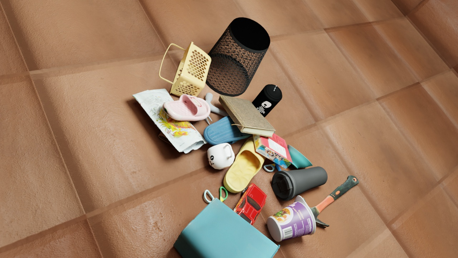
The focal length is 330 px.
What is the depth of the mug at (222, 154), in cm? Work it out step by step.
Opposite edges: (207, 156), (235, 156)
Real span across the line of sight ≈ 9.3 cm
Span in pixels = 235 − 207 = 28 px
Distance = focal length × real span / span in pixels = 330 × 9.3 / 28 = 109.6 cm
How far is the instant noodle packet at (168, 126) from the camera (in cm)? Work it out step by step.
Opposite edges: (147, 90), (195, 150)
Real span across the line of sight ≈ 25.7 cm
Span in pixels = √((195 − 147)² + (150 − 90)²) = 77 px
Distance = focal length × real span / span in pixels = 330 × 25.7 / 77 = 110.1 cm
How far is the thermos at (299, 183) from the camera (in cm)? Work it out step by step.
Opposite edges: (271, 185), (327, 178)
Real span across the line of sight ≈ 20.8 cm
Span in pixels = √((327 − 271)² + (185 − 178)²) = 56 px
Distance = focal length × real span / span in pixels = 330 × 20.8 / 56 = 122.6 cm
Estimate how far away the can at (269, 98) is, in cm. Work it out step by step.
Opposite edges: (278, 86), (257, 109)
Real span across the line of sight ≈ 12.1 cm
Span in pixels = √((278 − 257)² + (109 − 86)²) = 31 px
Distance = focal length × real span / span in pixels = 330 × 12.1 / 31 = 128.8 cm
